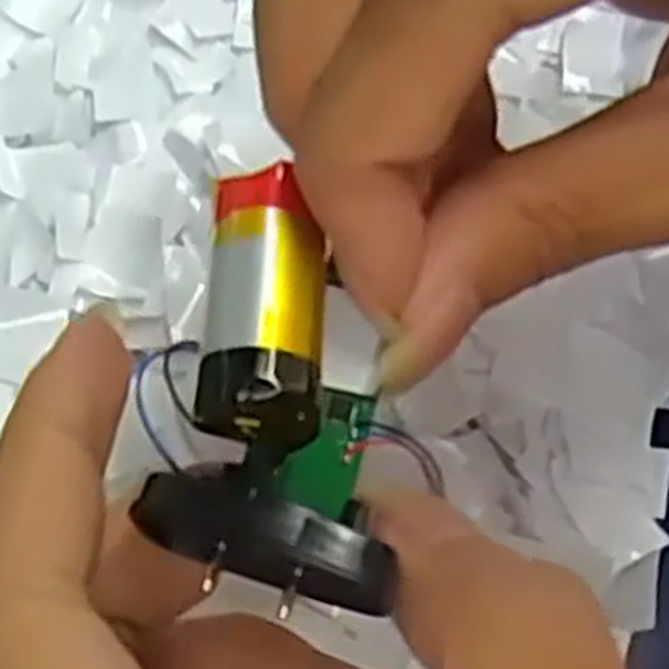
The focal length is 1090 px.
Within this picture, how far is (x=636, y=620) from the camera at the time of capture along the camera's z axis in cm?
22.0

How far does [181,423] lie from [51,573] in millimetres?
27

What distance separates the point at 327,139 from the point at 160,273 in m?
0.106

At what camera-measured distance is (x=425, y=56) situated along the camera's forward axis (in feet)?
0.413

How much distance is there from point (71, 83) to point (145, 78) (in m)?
0.017

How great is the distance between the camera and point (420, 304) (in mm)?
146

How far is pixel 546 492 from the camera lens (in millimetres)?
227

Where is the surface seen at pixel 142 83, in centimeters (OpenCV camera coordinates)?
(-4.5, -5.9, 25.4)

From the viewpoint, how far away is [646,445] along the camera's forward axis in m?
0.238

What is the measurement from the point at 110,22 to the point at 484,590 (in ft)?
0.604

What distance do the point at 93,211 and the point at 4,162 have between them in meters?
0.028

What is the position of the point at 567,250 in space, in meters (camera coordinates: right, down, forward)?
(0.031, -0.011, 0.153)

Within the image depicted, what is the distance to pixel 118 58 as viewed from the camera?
254 millimetres

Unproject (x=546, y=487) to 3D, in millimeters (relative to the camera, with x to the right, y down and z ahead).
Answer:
(42, 31, 227)

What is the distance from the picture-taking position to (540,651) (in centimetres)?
12.2

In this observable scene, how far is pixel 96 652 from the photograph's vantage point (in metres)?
0.115

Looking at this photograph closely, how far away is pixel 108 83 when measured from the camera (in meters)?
0.252
